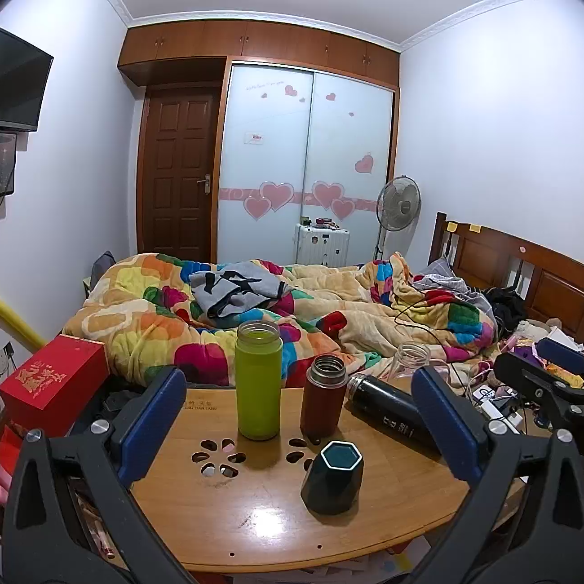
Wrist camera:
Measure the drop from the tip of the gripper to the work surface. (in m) 0.268 meters.
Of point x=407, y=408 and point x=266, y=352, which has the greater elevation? Point x=266, y=352.
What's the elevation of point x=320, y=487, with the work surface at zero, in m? 0.057 meters.
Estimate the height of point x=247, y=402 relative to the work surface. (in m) 0.078 meters.
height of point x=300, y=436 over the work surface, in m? 0.000 meters.
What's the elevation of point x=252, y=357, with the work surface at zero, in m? 0.155 meters.
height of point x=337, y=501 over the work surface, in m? 0.038 meters.
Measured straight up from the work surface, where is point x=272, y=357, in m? 0.153 meters.
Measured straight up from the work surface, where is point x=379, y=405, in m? 0.043 meters.
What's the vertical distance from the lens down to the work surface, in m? 0.345 meters.
